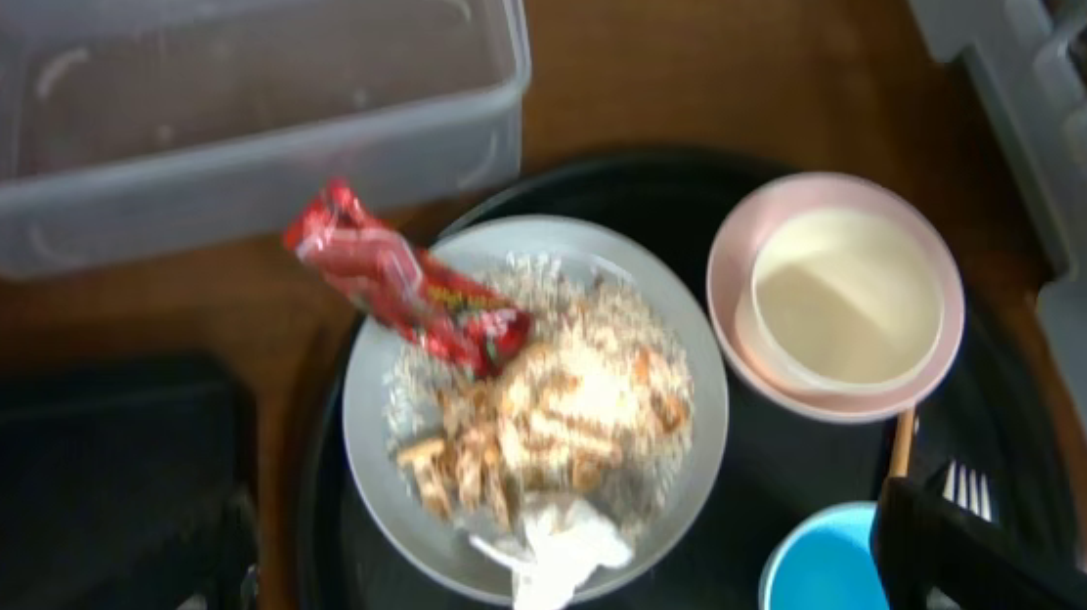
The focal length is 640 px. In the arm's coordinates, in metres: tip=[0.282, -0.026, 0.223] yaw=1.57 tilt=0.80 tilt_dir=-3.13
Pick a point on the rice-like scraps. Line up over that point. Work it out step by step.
Rice-like scraps: pixel (589, 397)
Spot straight below the gripper: (572, 519)
Gap right in the picture ≈ 0.008 m
Gap up in the picture ≈ 0.056 m
Picture right, in the arm's axes = (cos(yaw), sin(yaw)) = (cos(1.57), sin(1.57)) = (0.001, 1.000)
Picture up, in the arm's axes = (-sin(yaw), cos(yaw)) = (-1.000, 0.001)
Move = gap right × picture right + gap up × picture up = 0.008 × (0.001, 1.000) + 0.056 × (-1.000, 0.001) = (-0.056, 0.008) m
Target = tip + move = (0.282, -0.026) + (-0.056, 0.008) = (0.226, -0.018) m
Distance to move = √((-0.056)² + 0.008²) = 0.057 m
Lined up to begin with (within 0.02 m)? 0.057 ≥ 0.02, so no
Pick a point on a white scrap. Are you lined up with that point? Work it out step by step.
White scrap: pixel (552, 542)
Spot straight below the gripper: (572, 519)
Gap right in the picture ≈ -0.009 m
Gap up in the picture ≈ -0.010 m
Picture right, in the arm's axes = (cos(yaw), sin(yaw)) = (cos(1.57), sin(1.57)) = (0.001, 1.000)
Picture up, in the arm's axes = (-sin(yaw), cos(yaw)) = (-1.000, 0.001)
Move = gap right × picture right + gap up × picture up = -0.009 × (0.001, 1.000) + (-0.010) × (-1.000, 0.001) = (0.010, -0.009) m
Target = tip + move = (0.282, -0.026) + (0.010, -0.009) = (0.292, -0.035) m
Distance to move = √(0.010² + (-0.009)²) = 0.013 m
Lined up (within 0.02 m)? 0.013 < 0.02, so yes
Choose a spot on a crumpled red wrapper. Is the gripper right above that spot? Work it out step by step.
Crumpled red wrapper: pixel (403, 290)
Spot straight below the gripper: (572, 519)
Gap right in the picture ≈ -0.062 m
Gap up in the picture ≈ 0.079 m
Picture right, in the arm's axes = (cos(yaw), sin(yaw)) = (cos(1.57), sin(1.57)) = (0.001, 1.000)
Picture up, in the arm's axes = (-sin(yaw), cos(yaw)) = (-1.000, 0.001)
Move = gap right × picture right + gap up × picture up = -0.062 × (0.001, 1.000) + 0.079 × (-1.000, 0.001) = (-0.079, -0.062) m
Target = tip + move = (0.282, -0.026) + (-0.079, -0.062) = (0.203, -0.088) m
Distance to move = √((-0.079)² + (-0.062)²) = 0.100 m
Lined up (within 0.02 m)? 0.100 ≥ 0.02, so no
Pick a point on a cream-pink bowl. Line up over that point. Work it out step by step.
Cream-pink bowl: pixel (730, 309)
Spot straight below the gripper: (572, 519)
Gap right in the picture ≈ 0.074 m
Gap up in the picture ≈ 0.094 m
Picture right, in the arm's axes = (cos(yaw), sin(yaw)) = (cos(1.57), sin(1.57)) = (0.001, 1.000)
Picture up, in the arm's axes = (-sin(yaw), cos(yaw)) = (-1.000, 0.001)
Move = gap right × picture right + gap up × picture up = 0.074 × (0.001, 1.000) + 0.094 × (-1.000, 0.001) = (-0.094, 0.074) m
Target = tip + move = (0.282, -0.026) + (-0.094, 0.074) = (0.188, 0.048) m
Distance to move = √((-0.094)² + 0.074²) = 0.120 m
Lined up to begin with (within 0.02 m)? 0.120 ≥ 0.02, so no
